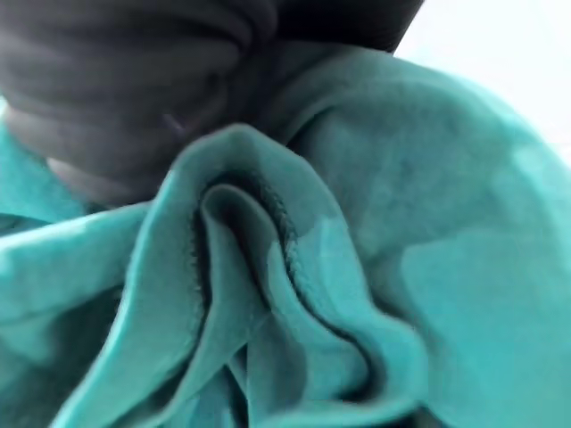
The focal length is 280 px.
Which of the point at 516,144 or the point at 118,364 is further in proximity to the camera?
the point at 516,144

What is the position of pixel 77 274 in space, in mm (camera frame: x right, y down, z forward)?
(-50, 12, 71)

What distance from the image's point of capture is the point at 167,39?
0.202 feet

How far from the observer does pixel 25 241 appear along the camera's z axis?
6.7cm

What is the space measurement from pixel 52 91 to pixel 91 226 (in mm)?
34

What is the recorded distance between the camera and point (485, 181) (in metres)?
0.086

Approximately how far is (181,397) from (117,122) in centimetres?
7.4

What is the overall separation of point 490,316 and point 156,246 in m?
0.095

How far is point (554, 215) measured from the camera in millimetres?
80

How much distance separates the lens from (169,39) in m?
0.062

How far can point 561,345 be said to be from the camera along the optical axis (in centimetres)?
7.2

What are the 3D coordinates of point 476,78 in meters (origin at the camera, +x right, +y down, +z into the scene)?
(0.210, -0.154, 0.284)

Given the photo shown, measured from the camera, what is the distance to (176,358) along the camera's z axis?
7.4 cm

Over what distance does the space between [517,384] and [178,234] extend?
0.100 meters

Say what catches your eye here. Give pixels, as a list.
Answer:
- teal cloth (357, 267)

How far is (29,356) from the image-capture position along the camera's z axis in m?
0.072
